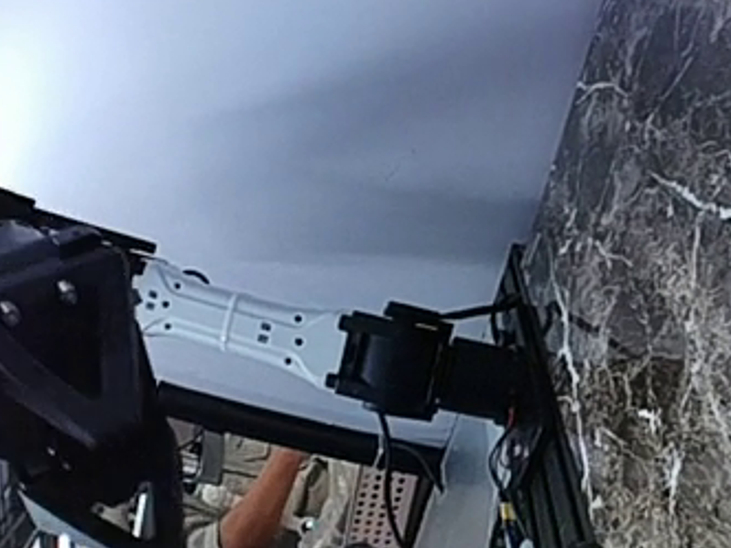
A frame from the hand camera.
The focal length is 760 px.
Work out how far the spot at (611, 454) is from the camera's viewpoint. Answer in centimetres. 40.3 centimetres
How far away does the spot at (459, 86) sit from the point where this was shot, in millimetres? 727 millimetres
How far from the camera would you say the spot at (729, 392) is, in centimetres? 28.8 centimetres
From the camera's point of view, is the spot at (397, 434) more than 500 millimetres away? Yes
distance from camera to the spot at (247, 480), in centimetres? 110.6 centimetres
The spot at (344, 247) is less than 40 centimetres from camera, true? No
